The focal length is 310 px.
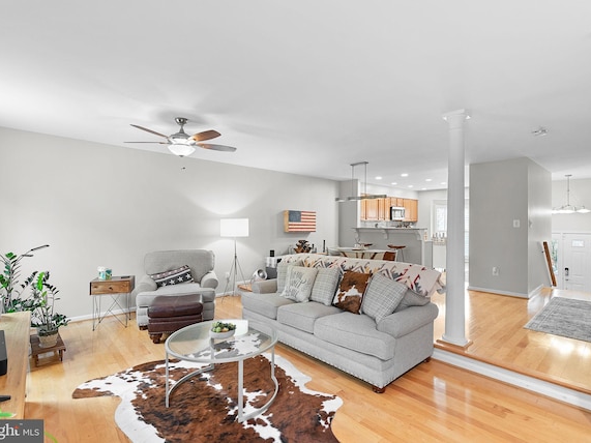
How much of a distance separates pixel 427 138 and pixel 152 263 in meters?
4.35

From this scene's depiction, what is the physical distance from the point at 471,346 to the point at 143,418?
3066mm

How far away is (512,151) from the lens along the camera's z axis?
4831 mm

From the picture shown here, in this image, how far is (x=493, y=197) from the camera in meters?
5.65

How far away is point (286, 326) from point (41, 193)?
3606 mm

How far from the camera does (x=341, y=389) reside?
2.60 meters

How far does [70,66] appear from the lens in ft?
7.85

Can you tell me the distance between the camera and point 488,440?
1996 millimetres

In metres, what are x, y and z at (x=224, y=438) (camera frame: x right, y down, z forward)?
(-0.46, 1.39, 2.03)

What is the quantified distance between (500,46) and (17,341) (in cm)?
370

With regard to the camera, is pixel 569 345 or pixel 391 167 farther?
pixel 391 167

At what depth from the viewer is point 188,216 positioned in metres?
5.49

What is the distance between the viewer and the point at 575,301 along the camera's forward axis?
500 centimetres

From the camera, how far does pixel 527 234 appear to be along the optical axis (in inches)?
207

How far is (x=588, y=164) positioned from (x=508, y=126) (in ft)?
11.5

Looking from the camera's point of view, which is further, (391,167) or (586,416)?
(391,167)

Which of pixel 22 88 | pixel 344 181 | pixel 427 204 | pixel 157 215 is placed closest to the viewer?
pixel 22 88

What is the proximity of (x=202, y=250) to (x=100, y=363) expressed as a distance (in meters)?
2.30

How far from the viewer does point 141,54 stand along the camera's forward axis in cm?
221

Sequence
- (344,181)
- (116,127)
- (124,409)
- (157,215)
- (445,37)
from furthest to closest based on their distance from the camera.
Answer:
(344,181) → (157,215) → (116,127) → (124,409) → (445,37)

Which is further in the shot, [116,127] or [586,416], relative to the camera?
[116,127]

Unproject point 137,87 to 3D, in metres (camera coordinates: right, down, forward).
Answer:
(-1.36, -1.15, 2.73)

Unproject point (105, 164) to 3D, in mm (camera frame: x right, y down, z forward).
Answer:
(-2767, -838, 4640)
